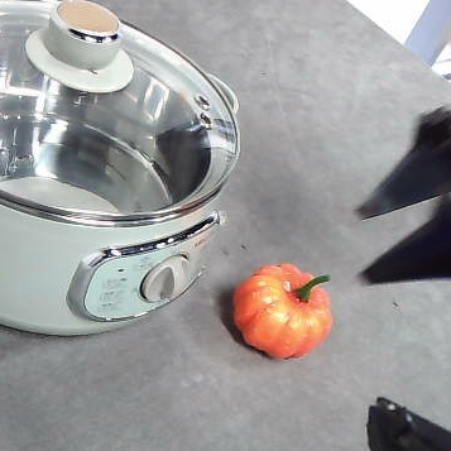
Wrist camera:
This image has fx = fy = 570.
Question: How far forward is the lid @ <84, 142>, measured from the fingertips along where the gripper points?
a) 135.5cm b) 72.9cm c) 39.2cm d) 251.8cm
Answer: c

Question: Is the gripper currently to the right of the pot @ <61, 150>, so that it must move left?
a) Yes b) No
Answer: a

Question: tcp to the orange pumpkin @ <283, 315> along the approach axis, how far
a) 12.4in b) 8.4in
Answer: a

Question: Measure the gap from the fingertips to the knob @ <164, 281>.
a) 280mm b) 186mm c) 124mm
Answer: a

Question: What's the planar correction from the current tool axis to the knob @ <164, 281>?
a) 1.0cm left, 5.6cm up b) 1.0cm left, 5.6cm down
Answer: b

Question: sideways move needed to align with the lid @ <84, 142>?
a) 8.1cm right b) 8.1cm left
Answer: b

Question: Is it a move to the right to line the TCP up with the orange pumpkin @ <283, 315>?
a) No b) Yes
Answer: b

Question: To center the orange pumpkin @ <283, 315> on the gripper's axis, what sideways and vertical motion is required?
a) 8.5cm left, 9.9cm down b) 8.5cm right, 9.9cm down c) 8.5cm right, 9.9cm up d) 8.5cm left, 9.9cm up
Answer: b

